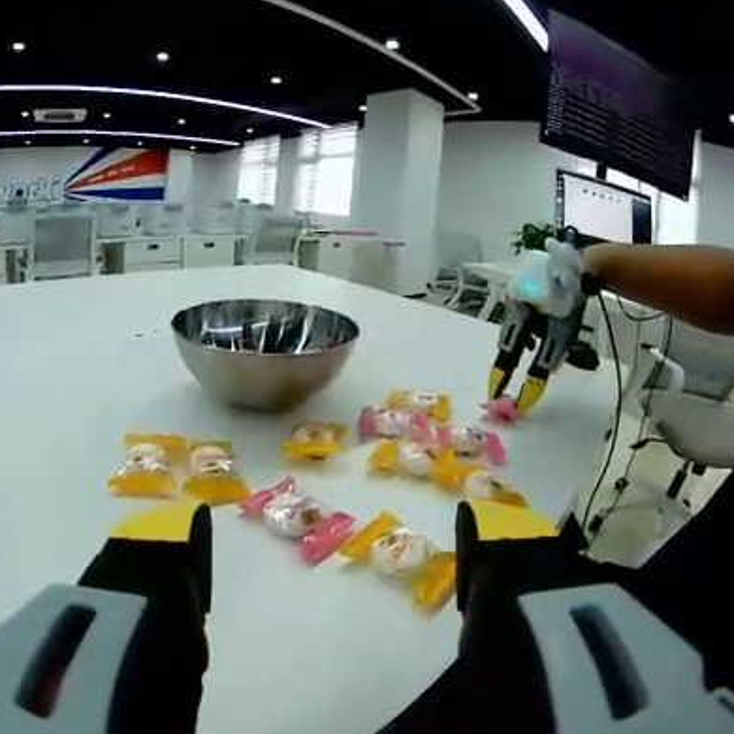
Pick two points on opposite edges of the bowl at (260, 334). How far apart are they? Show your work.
Physical size ≈ 15.7 cm
Opposite edges: (181, 354), (349, 354)
Size in pixels = 349 - 181 = 168 px
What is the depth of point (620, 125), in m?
0.709
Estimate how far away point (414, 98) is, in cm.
400.9
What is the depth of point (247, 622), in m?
0.168
